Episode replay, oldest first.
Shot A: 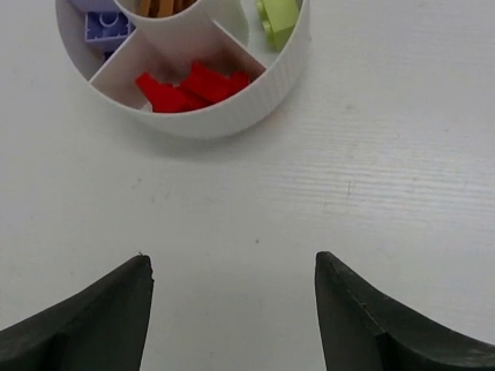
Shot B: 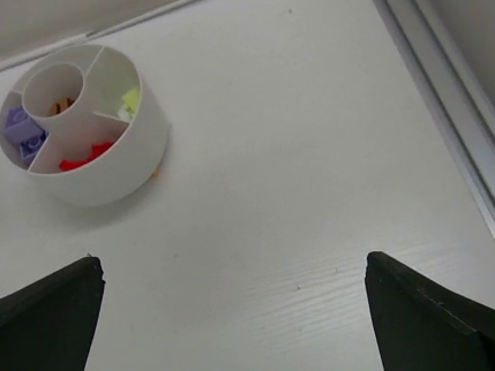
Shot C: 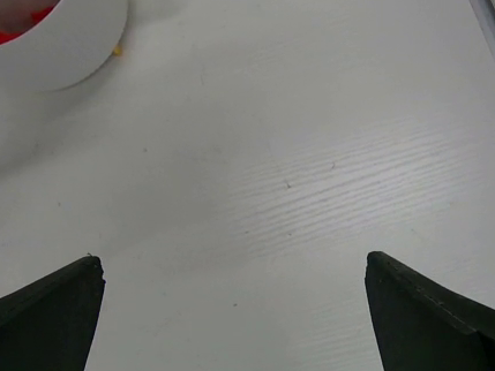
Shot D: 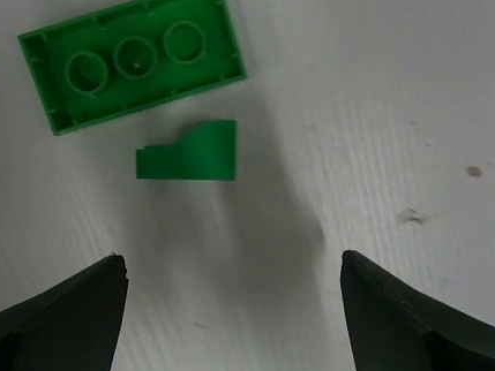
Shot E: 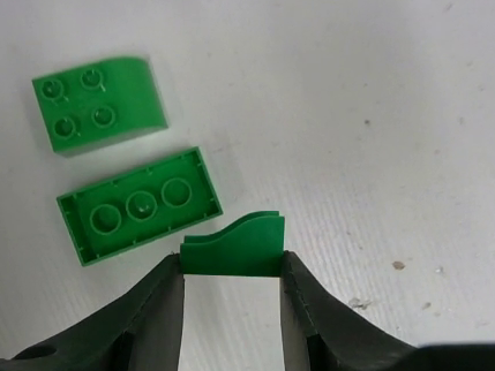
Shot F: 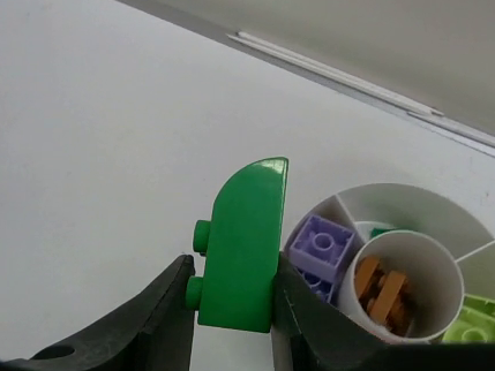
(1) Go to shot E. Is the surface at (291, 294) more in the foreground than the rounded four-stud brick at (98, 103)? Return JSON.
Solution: {"estimate": true}
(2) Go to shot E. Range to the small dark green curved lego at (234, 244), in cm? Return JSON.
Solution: {"estimate_cm": 13.6}
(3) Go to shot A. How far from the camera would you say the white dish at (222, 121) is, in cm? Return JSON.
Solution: {"estimate_cm": 27.6}
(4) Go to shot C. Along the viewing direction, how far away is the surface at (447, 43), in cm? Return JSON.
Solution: {"estimate_cm": 35.7}
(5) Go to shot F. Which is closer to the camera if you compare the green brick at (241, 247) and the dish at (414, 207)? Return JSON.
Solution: {"estimate": "green brick"}
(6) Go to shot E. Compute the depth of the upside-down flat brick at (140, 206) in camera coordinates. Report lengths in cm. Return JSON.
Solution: {"estimate_cm": 19.6}
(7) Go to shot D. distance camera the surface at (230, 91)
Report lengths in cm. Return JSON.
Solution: {"estimate_cm": 15.6}
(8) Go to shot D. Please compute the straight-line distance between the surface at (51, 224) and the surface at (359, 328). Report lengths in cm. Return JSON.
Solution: {"estimate_cm": 10.9}
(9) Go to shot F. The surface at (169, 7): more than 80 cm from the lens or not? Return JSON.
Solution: {"estimate": false}
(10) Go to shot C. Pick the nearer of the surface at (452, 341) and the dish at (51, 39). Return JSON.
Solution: {"estimate": "surface at (452, 341)"}
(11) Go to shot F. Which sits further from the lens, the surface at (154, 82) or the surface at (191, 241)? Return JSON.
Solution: {"estimate": "surface at (154, 82)"}
